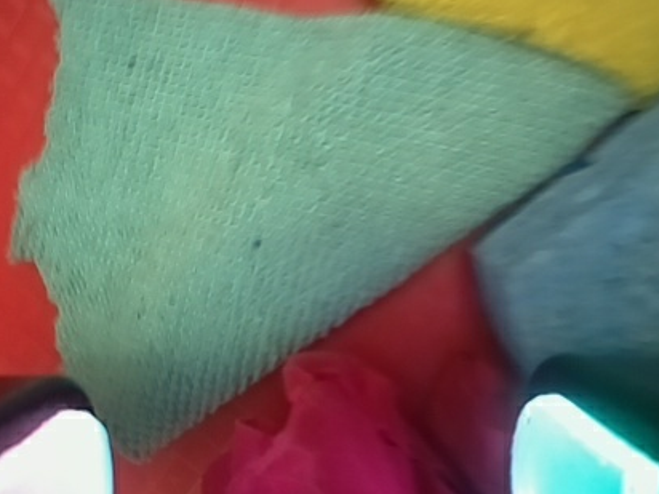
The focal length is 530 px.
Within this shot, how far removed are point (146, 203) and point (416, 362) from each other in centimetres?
5.8

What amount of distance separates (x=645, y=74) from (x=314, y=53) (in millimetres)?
52

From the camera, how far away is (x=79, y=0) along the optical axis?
0.331 feet

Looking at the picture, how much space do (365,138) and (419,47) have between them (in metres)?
0.02

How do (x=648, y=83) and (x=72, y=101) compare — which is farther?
(x=72, y=101)

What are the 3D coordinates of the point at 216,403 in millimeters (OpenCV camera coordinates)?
(-20, 29, 96)

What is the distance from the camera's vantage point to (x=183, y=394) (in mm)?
95

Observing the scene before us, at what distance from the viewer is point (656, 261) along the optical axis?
0.237 ft

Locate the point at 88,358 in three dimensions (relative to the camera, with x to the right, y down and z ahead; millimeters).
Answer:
(-46, 22, 99)

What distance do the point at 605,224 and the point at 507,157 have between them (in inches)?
0.71

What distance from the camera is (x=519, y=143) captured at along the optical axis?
8.3 centimetres

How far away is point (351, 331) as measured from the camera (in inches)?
3.84

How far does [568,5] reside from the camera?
8.1 centimetres

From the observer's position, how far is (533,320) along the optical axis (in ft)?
0.25

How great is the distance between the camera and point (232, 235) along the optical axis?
9.2 centimetres

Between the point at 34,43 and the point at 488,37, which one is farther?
the point at 34,43

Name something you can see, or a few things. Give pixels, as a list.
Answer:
- paper [354,493]
